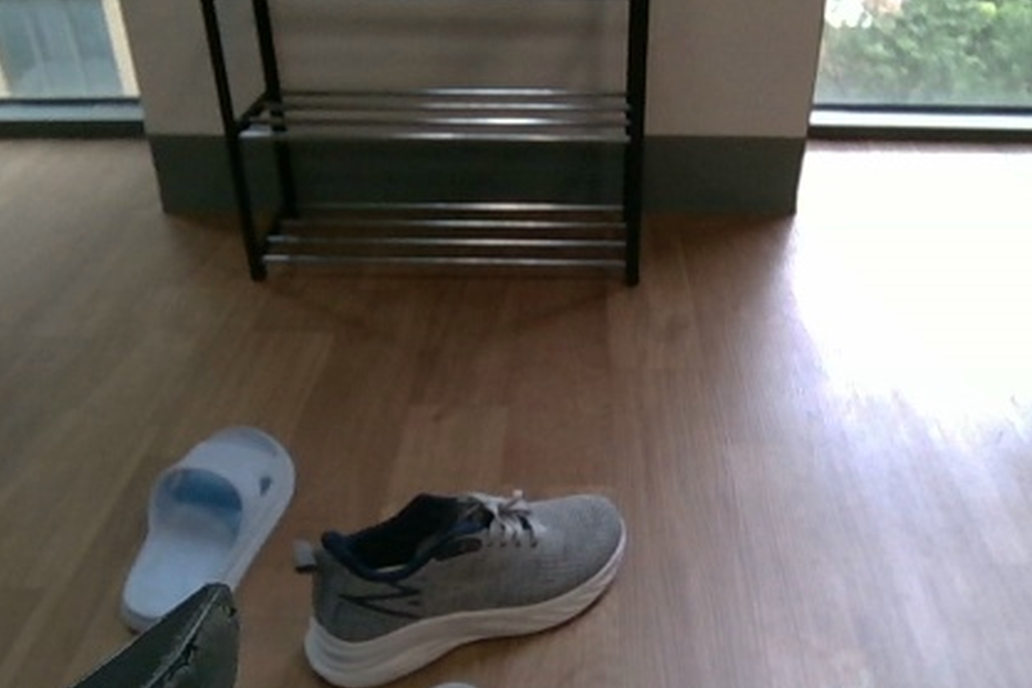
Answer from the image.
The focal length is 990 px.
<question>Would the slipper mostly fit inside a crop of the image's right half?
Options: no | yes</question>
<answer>no</answer>
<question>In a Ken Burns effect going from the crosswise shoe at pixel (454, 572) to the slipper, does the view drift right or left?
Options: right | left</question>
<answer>left</answer>
